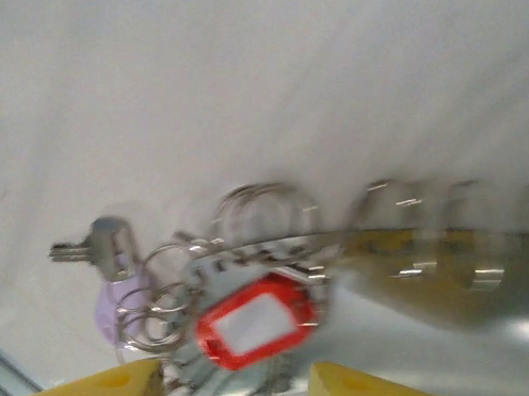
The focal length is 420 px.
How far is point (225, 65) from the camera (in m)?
0.110
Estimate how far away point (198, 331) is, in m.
0.145
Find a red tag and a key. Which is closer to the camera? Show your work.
Red tag: at (267, 316), depth ≈ 12.9 cm
Key: at (108, 247), depth ≈ 16.1 cm
Compare the depths: 12.9 < 16.1
Answer: red tag
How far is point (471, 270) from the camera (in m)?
0.097
